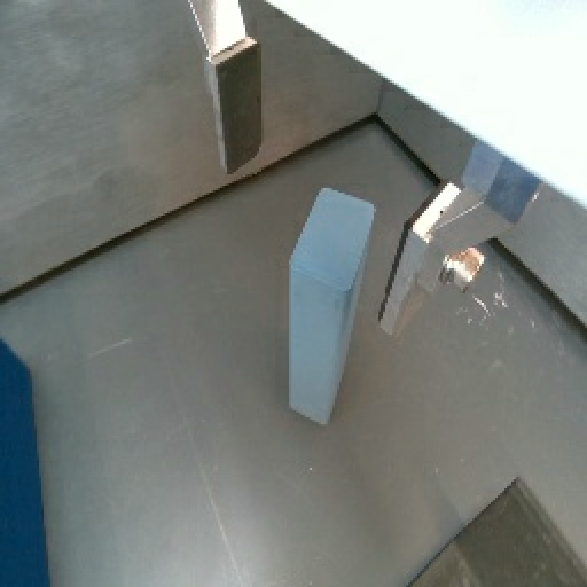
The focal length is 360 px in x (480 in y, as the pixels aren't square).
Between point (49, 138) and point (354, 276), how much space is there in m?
0.24

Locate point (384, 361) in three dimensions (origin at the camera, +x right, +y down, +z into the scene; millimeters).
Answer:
(64, 32, 237)

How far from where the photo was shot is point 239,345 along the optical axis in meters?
0.24

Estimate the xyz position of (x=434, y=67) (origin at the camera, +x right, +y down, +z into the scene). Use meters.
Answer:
(0.029, -0.034, 0.070)

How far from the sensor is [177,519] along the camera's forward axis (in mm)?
193

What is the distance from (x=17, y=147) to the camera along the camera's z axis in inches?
9.82

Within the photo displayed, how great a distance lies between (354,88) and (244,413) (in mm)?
251

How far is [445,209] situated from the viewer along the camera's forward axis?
10.0 centimetres

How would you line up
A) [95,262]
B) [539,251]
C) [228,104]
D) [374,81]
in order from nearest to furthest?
[228,104], [539,251], [95,262], [374,81]

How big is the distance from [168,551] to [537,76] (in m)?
0.21

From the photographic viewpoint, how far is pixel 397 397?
22.5 cm

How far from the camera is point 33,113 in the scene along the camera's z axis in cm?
25.0

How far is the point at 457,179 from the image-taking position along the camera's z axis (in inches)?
11.88

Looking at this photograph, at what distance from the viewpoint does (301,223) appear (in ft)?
0.97

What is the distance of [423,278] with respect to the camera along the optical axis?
0.11 m

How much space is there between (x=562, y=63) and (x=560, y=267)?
0.24 metres

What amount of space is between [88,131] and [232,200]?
0.374 ft

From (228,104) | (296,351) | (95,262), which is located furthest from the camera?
(95,262)

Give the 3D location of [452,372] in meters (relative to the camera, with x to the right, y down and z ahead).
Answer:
(0.108, 0.037, 0.233)

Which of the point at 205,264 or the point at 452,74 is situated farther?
the point at 205,264

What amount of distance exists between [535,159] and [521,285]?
0.24 m

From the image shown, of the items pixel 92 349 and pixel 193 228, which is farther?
pixel 193 228

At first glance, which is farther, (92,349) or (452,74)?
(92,349)
